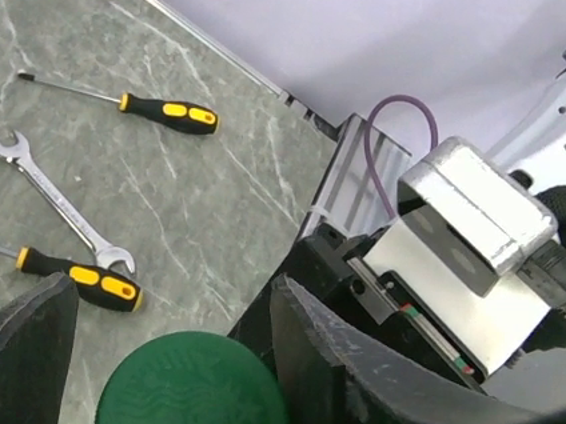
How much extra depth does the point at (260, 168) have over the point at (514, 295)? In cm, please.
~42.5 cm
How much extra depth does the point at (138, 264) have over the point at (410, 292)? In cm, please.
~28.2 cm
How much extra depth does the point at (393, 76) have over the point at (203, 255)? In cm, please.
~16.1 cm
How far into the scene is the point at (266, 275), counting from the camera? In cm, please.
~57.1 cm
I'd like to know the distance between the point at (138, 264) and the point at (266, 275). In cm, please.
~13.3 cm
